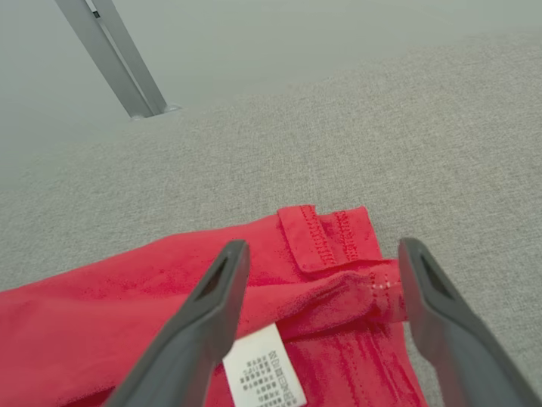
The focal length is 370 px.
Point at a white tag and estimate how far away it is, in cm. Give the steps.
Pixel: (264, 382)
Opposite edges: (230, 389), (291, 363)
Size in the image = √((291 − 230)² + (389 − 363)²) = 66 px
Real size ≈ 2.6 cm
Depth = focal length × real size / size in the image = 370 × 2.6 / 66 = 14.6 cm
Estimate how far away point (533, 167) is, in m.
0.224
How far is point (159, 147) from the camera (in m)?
0.333
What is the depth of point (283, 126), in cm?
30.9
